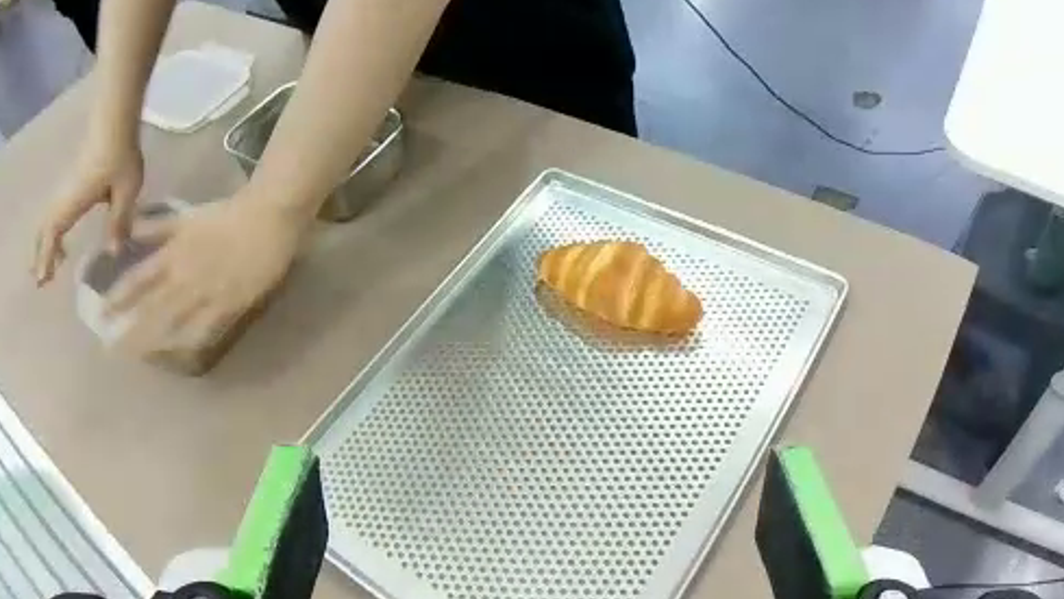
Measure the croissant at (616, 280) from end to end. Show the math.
Actual size ≈ 13.3 cm
Opposite edges: (552, 250), (698, 318)
Size in the image = sqrt((698 - 552)^2 + (318 - 250)^2) = 161 px
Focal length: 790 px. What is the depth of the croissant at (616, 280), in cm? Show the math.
Distance from the camera = focal length * actual size / size in the image = 790 * 13.3 / 161 = 65.3 cm
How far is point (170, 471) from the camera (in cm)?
59.5
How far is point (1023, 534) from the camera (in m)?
1.198
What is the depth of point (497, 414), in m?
0.597
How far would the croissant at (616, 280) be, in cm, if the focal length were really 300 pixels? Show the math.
Distance from the camera = focal length * actual size / size in the image = 300 * 13.3 / 161 = 24.8 cm
